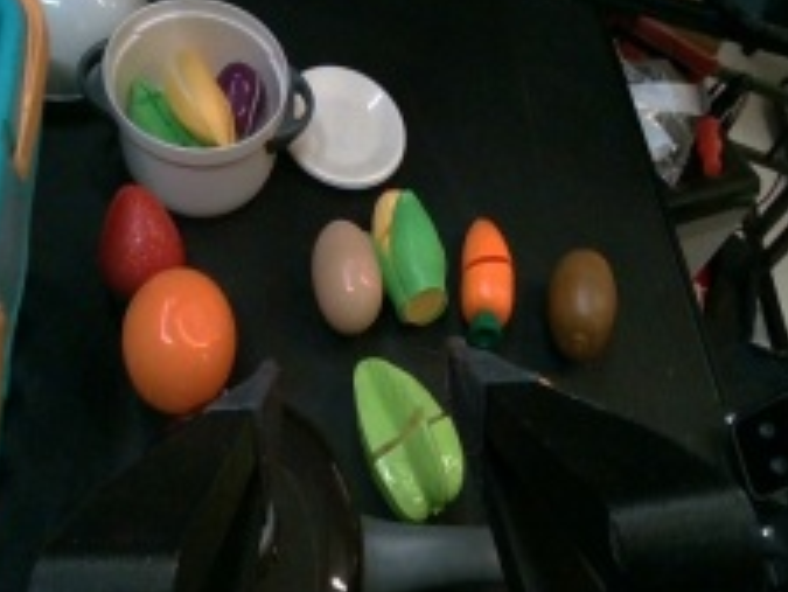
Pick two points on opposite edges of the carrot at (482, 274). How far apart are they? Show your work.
Real span ≈ 3.5 cm
Edge pixels: (460, 274), (513, 274)
Span in the image = 513 - 460 = 53 px
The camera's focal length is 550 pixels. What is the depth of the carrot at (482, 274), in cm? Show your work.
Depth = focal length · real span / span in the image = 550 · 3.5 / 53 = 36.3 cm
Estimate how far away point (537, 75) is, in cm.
53.2
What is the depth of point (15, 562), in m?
0.27
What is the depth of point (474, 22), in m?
0.55
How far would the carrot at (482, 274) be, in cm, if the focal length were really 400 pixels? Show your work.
Depth = focal length · real span / span in the image = 400 · 3.5 / 53 = 26.4 cm
